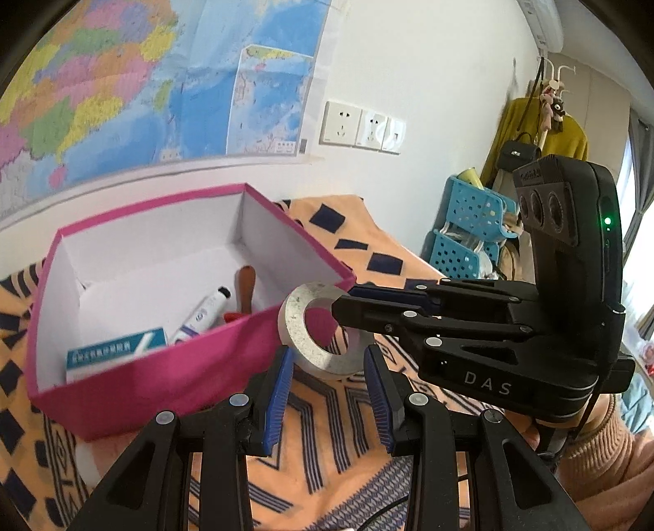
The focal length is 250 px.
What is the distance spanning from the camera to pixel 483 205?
0.720m

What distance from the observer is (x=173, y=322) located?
255mm

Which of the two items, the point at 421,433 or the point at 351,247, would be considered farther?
the point at 351,247

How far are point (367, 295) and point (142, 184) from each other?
34.8 centimetres

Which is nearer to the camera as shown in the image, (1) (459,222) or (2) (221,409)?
(2) (221,409)

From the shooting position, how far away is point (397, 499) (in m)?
0.142

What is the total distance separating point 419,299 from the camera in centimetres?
14.5

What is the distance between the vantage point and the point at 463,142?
732 millimetres

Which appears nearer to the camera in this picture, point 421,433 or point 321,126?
point 421,433

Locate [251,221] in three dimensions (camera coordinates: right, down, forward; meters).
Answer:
(-0.111, -0.066, 0.360)

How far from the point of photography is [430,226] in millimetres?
894

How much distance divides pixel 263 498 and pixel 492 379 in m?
0.188

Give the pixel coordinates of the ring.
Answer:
(324, 335)

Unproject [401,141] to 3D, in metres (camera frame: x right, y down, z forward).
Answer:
(0.180, -0.308, 0.553)

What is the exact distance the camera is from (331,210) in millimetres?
498

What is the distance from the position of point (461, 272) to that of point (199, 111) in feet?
2.932

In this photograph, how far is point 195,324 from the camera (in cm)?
24.1

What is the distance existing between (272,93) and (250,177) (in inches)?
5.83
